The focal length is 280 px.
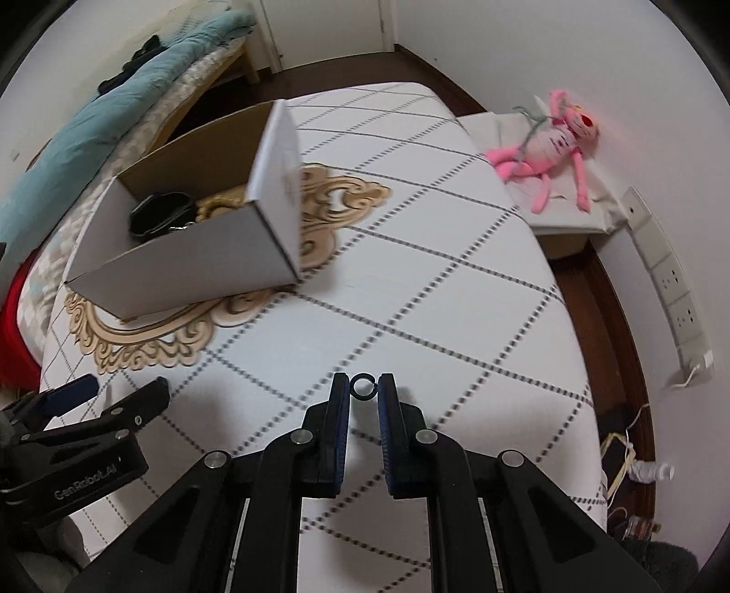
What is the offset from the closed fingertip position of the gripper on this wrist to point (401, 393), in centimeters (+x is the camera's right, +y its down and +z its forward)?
(1.9, 0.6, 1.0)

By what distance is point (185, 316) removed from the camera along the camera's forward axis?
0.567 ft

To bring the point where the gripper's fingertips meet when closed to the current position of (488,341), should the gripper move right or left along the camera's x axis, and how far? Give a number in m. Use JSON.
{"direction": "right", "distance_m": 0.069}

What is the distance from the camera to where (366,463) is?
12.7cm

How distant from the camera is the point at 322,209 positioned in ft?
0.641

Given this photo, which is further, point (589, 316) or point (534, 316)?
point (589, 316)

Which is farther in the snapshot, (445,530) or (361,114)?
(361,114)

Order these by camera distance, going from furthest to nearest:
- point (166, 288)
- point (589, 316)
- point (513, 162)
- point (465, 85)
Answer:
point (465, 85) → point (589, 316) → point (513, 162) → point (166, 288)

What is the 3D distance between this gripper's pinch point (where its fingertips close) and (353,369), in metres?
0.020

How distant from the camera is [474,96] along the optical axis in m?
0.878

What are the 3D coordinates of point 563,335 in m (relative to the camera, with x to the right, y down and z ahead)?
(0.121, 0.015, 0.138)

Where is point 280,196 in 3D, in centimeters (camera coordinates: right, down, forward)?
(-4.5, -6.3, 14.2)

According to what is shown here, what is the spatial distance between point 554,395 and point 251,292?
19.5cm

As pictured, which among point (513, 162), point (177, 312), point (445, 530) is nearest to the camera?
point (445, 530)

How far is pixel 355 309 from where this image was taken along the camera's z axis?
0.527ft

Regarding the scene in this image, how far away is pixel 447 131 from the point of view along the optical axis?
0.735ft

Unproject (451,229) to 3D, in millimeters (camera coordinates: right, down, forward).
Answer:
(59, -54, 176)

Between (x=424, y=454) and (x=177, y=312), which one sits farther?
(x=177, y=312)

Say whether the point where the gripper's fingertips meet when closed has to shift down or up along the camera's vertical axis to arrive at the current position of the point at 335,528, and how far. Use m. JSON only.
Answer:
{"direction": "down", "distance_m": 0.076}

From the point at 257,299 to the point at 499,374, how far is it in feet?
0.495

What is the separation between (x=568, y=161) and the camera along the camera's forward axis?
0.471m

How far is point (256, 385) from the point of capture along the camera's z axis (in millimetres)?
149

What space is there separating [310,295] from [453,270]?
8.8cm

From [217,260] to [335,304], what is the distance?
7.2cm

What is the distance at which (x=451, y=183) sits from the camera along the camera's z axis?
19.4 centimetres

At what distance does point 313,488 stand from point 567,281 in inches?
31.45

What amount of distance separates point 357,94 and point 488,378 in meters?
0.347
